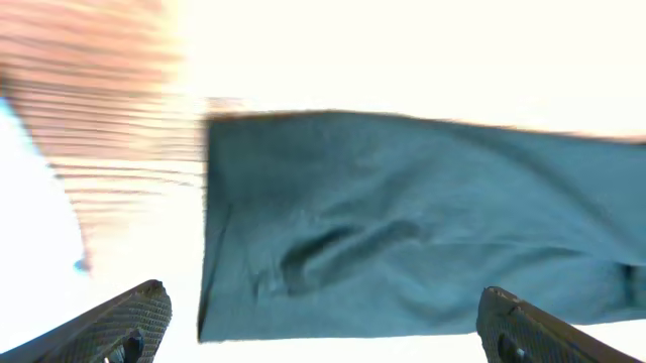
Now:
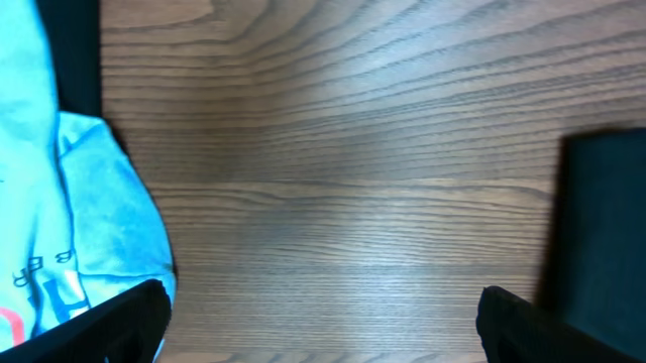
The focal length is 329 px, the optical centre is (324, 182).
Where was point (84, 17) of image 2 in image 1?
out of view
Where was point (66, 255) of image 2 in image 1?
out of view
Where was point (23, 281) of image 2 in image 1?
out of view
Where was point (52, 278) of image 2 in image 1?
out of view
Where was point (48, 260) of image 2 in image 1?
out of view
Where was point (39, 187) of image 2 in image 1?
out of view
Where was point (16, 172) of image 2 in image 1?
out of view
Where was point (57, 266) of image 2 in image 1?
out of view
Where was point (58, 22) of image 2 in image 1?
out of view
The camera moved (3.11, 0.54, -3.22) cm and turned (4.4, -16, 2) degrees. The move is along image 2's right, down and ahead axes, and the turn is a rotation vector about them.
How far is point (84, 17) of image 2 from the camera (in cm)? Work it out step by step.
In image 1: out of view, so can't triangulate
Depth ≈ 20.1 cm
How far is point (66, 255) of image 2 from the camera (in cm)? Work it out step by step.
In image 1: out of view, so can't triangulate
Depth ≈ 24.1 cm
